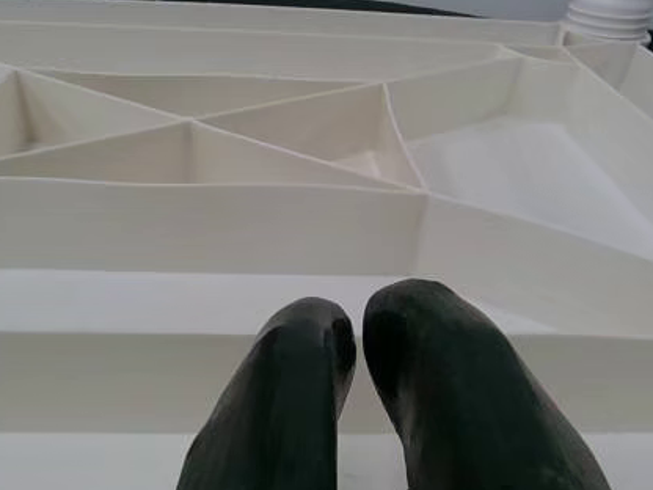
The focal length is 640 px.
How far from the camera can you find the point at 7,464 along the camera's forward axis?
0.396 ft

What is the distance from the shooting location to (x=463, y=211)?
17.2 cm

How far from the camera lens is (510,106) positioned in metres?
0.301

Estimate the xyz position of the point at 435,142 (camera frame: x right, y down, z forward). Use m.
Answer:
(0.048, -0.046, 0.285)

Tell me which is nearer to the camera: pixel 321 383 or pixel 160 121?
pixel 321 383

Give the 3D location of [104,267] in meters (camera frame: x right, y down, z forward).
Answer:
(-0.063, 0.006, 0.179)

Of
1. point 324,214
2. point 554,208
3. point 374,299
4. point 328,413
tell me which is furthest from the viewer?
point 554,208

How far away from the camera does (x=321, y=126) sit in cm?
24.7

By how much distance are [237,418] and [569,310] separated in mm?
126

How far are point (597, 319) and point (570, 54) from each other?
184 millimetres

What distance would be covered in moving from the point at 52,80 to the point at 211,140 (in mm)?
79

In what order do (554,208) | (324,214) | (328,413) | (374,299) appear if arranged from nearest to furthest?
(328,413) < (374,299) < (324,214) < (554,208)

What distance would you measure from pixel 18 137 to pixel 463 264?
17.4 cm

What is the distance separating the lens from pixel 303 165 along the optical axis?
0.195 metres

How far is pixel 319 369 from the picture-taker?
7.1 cm

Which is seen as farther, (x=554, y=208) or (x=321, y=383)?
(x=554, y=208)

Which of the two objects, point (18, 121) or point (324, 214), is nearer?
point (324, 214)

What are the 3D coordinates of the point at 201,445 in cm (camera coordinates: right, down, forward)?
(-1.4, 2.2, 7.0)

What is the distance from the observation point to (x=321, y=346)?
0.077 m

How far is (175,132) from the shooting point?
208 mm

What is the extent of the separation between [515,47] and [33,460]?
0.275 meters

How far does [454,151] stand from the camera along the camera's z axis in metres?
0.279
